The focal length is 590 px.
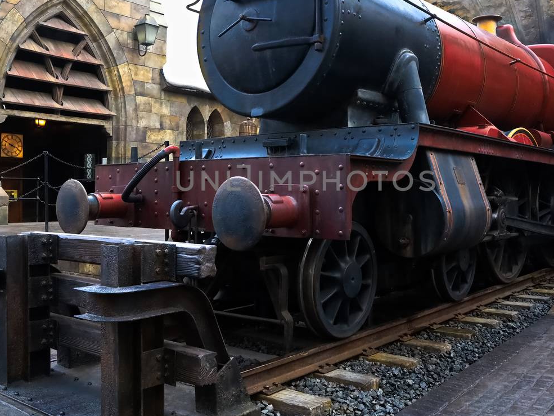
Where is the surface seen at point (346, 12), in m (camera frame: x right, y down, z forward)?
(0.47, -1.33, 3.90)

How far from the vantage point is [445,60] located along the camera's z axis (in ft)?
16.1

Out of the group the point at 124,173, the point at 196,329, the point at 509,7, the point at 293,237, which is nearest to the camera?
the point at 196,329

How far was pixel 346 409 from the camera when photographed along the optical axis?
3135 millimetres

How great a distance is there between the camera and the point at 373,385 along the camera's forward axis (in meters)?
3.41

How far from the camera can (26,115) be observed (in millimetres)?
9245

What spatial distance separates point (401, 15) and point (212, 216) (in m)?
2.32

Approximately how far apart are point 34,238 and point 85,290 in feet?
2.92

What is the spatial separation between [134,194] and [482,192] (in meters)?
2.71

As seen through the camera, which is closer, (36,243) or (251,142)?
(36,243)

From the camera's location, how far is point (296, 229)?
11.4 ft

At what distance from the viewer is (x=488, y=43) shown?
5.76 metres

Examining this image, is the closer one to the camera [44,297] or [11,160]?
[44,297]

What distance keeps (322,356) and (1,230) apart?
552cm

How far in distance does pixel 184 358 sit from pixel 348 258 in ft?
5.30

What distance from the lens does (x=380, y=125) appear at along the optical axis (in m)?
3.96

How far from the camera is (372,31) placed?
4132 millimetres

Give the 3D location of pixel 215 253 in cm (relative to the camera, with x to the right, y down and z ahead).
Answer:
(-28, 20, 266)

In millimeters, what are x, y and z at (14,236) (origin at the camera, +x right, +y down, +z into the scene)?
(-1435, 151, 3295)

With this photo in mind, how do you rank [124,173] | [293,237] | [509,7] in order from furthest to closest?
[509,7] > [124,173] > [293,237]

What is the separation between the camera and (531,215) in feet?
20.7

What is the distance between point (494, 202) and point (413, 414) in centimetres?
271

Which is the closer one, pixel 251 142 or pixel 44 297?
pixel 44 297
